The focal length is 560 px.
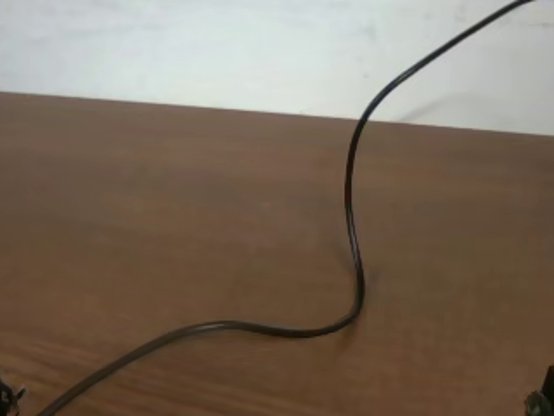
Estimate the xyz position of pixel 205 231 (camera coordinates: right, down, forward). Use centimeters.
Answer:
(-5.6, 1.8, 43.9)

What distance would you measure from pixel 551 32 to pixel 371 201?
0.248 meters

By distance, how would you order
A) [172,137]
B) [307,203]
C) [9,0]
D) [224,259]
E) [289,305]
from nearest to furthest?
[289,305], [224,259], [307,203], [172,137], [9,0]

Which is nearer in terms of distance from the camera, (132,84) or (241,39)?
(241,39)

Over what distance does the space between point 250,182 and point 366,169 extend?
109 mm

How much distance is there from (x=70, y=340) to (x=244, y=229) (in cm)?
15.4

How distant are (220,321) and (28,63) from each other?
1.650 ft

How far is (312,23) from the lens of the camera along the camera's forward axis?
57.6 centimetres

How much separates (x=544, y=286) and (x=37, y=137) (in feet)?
1.655

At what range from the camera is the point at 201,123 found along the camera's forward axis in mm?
615

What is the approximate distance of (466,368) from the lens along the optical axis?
0.318m

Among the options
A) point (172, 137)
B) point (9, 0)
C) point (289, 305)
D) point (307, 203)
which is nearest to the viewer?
point (289, 305)

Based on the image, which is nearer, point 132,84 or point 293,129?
point 293,129

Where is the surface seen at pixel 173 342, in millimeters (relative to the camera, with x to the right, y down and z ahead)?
(-62, 80, 339)

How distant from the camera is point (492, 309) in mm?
357

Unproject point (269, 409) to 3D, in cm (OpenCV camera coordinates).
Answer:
(-0.4, 10.4, 29.6)

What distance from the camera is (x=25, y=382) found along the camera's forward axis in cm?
31.4

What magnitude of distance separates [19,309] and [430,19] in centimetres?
44.3

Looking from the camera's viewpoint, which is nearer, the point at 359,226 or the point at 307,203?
the point at 359,226

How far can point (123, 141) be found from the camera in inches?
22.99

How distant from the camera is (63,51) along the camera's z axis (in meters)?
0.668

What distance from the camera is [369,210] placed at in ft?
1.503

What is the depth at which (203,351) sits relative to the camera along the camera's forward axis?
33.1 centimetres
